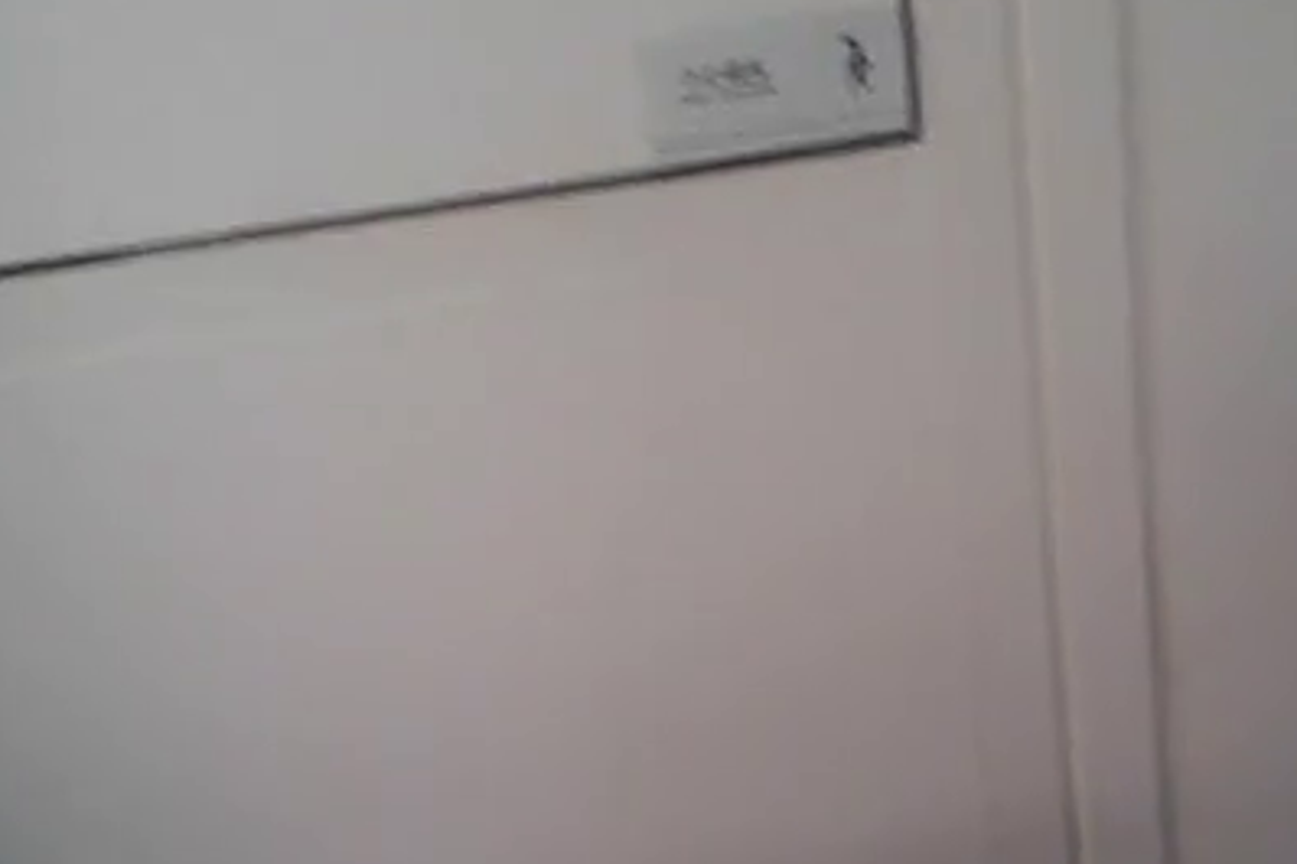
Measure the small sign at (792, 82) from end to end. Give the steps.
True size ≈ 14.7 cm
Edge pixels: (647, 101), (906, 68)
Size in the image = sqrt((906 - 647)^2 + (101 - 68)^2) = 261 px
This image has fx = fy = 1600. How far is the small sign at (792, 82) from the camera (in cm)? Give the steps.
Distance from the camera = focal length * true size / size in the image = 1600 * 14.7 / 261 = 90.1 cm
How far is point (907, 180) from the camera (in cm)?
92.2
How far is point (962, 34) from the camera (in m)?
0.91
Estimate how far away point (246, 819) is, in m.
0.97
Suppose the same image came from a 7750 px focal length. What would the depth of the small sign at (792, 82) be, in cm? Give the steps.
Distance from the camera = focal length * true size / size in the image = 7750 * 14.7 / 261 = 436.5 cm
